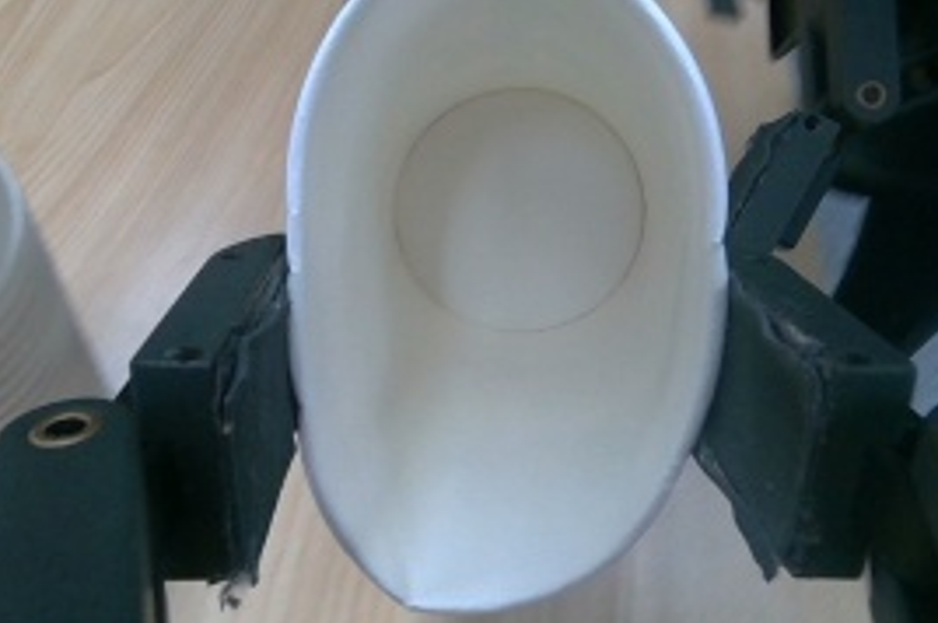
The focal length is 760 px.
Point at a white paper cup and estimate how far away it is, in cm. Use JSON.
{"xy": [505, 176], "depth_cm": 14.6}
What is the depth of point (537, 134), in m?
0.141
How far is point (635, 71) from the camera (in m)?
0.108
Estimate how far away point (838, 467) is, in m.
0.079
